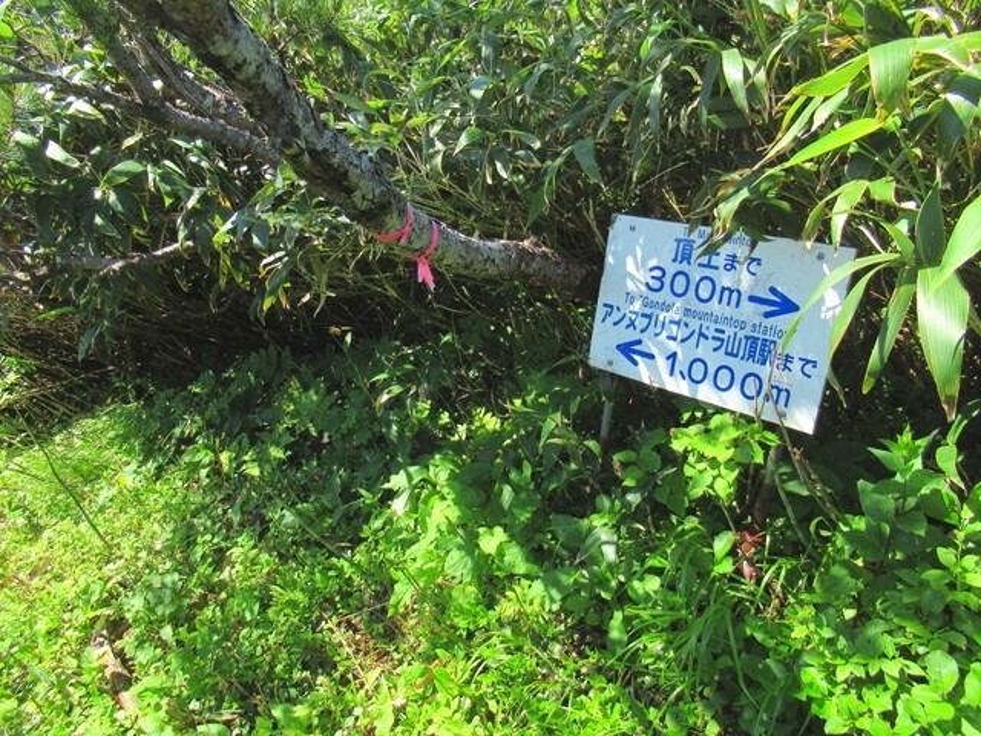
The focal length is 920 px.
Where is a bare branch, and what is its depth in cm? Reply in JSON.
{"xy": [114, 262], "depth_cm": 245.5}
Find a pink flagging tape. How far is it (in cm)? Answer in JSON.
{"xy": [420, 258], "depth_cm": 186.9}
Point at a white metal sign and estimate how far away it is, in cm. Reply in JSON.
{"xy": [719, 319], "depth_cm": 177.5}
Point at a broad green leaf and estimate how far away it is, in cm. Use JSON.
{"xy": [943, 331], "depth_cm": 119.8}
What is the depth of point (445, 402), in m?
2.514
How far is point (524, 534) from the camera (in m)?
1.929
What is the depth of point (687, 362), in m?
1.817
